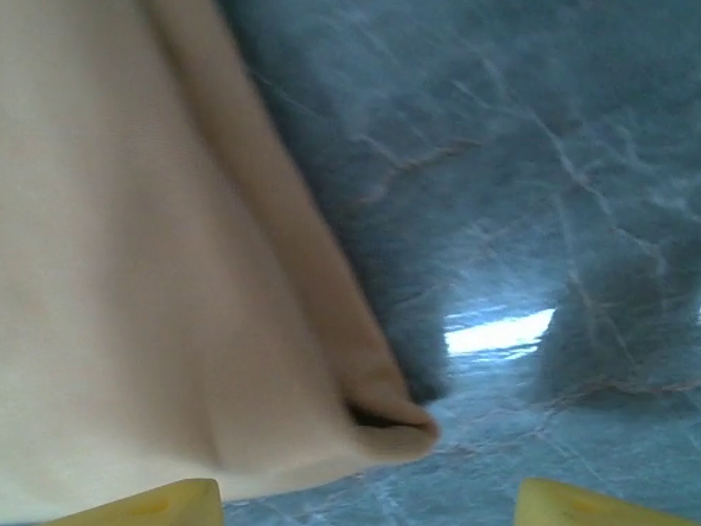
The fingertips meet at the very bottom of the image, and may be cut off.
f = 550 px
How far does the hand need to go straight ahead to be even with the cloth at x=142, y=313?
1.0 inches
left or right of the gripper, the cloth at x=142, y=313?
left
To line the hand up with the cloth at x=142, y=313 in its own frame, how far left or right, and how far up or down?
left by 1.7 inches / up by 0.9 inches
